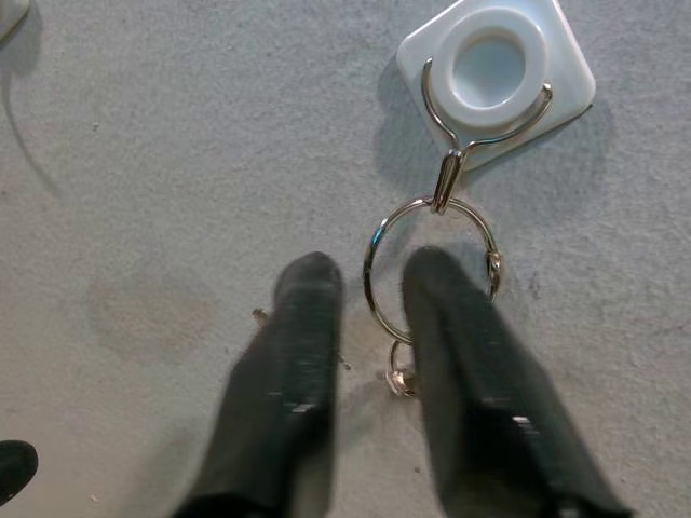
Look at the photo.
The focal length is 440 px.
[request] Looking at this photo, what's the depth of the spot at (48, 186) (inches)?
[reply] 7.5 inches.
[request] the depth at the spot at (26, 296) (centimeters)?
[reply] 21.8 centimeters.
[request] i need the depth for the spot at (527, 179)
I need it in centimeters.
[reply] 10.9 centimeters.
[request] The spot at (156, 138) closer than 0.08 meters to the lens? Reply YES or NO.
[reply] NO.
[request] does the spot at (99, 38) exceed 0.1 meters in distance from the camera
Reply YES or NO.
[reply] YES.
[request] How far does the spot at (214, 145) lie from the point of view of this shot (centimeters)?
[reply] 15.1 centimeters.
